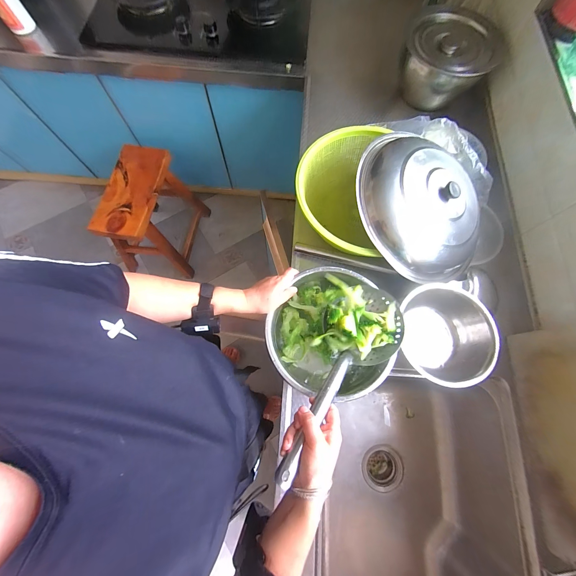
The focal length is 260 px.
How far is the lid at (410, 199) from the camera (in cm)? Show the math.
Edges: (417, 135), (417, 283)
Physical size ≈ 32.0 cm
Size in the image = 283 − 135 = 148 px
Distance from the camera = focal length × physical size / size in the image = 260 × 32.0 / 148 = 56.2 cm
